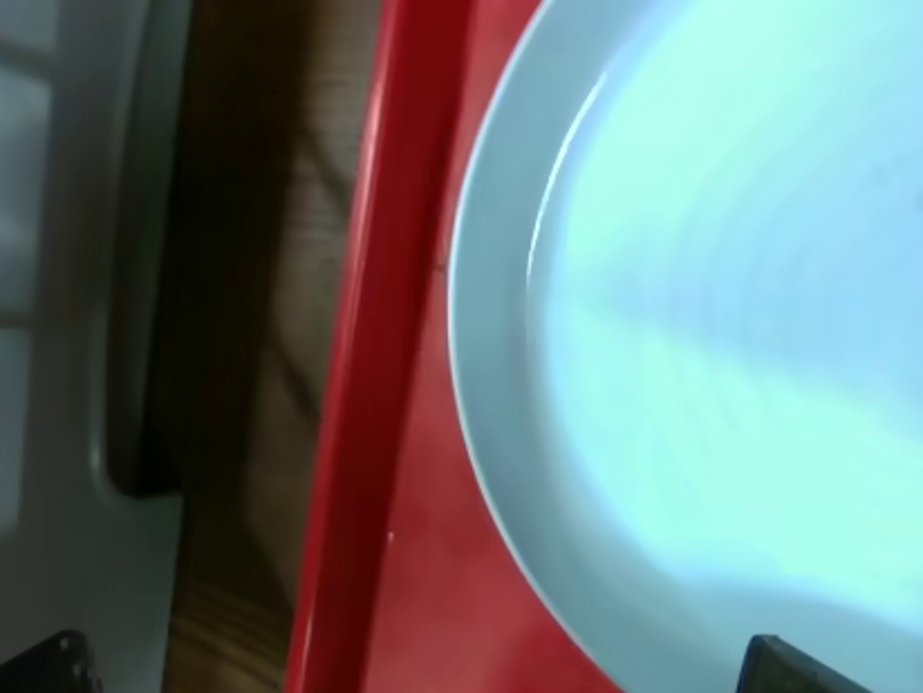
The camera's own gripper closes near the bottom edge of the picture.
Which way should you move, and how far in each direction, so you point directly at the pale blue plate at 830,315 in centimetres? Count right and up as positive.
+7.9, +2.9
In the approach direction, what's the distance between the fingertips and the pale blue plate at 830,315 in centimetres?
6.2
